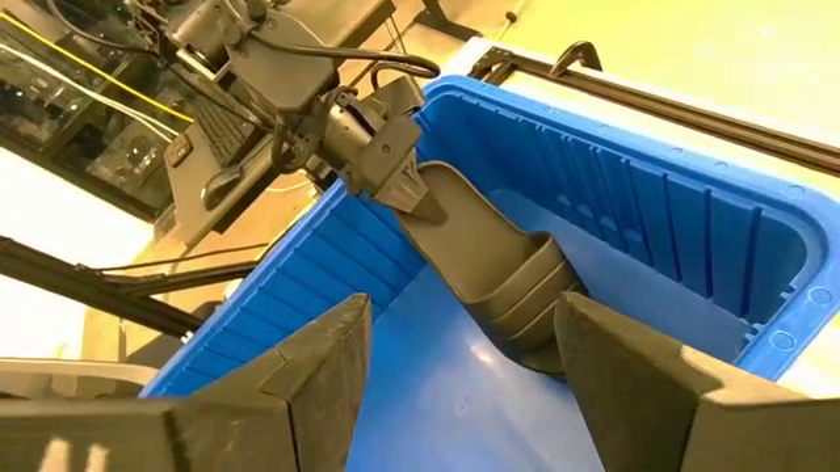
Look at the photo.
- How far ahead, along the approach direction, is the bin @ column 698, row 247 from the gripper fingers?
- That'd be 0.244 metres.
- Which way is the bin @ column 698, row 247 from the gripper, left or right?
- From what I can see, right.
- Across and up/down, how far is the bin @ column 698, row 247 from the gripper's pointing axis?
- The gripper should go 0.223 metres right and 0.082 metres down.
